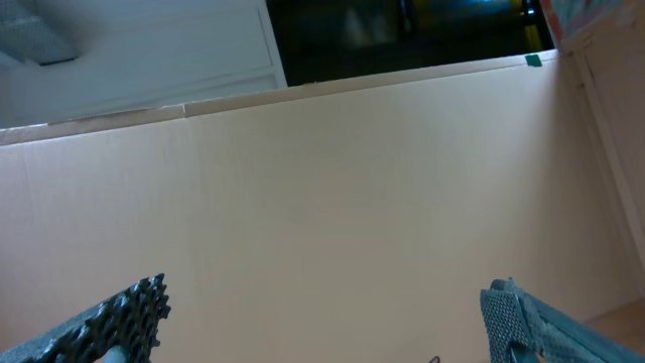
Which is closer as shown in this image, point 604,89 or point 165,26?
point 604,89

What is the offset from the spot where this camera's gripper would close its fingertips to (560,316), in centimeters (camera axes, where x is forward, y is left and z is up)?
(-2.5, -5.2, 0.5)

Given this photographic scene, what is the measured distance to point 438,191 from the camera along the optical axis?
0.850 metres

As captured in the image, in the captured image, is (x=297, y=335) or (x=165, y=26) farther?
(x=165, y=26)

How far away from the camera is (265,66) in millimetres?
2420

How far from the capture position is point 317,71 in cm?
255.6

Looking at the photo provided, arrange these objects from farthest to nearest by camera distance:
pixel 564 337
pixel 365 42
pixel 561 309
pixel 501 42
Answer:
pixel 501 42
pixel 365 42
pixel 561 309
pixel 564 337

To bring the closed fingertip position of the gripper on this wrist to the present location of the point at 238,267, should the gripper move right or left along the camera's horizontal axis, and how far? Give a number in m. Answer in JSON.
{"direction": "left", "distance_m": 0.190}

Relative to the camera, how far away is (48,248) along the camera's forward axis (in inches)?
26.29

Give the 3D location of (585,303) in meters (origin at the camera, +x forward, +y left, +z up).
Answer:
(0.895, -0.725, -0.333)

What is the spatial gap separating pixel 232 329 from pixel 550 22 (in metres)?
3.404

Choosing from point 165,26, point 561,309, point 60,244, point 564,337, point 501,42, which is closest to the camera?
point 564,337

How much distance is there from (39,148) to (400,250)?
2.747ft

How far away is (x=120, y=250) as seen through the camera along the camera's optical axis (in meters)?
0.694

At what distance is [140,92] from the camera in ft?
7.355

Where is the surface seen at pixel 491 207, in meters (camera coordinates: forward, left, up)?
(0.874, -0.452, -0.066)

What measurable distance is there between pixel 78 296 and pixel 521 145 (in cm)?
114.6

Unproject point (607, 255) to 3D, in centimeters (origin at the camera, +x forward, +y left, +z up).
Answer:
(92.6, -81.4, -20.9)

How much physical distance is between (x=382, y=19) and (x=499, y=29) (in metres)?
1.090

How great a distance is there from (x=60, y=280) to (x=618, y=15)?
147.9 cm

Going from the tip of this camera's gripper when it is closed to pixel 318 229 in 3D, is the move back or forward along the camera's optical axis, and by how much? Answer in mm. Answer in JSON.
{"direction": "forward", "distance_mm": 685}

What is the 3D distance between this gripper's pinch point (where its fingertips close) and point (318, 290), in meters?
0.704

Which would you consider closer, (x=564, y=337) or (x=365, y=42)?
(x=564, y=337)

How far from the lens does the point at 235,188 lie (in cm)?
75.4

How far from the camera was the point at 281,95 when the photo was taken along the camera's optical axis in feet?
2.620

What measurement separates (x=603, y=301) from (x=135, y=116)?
131.0 centimetres

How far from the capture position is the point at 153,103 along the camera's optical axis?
7.392ft
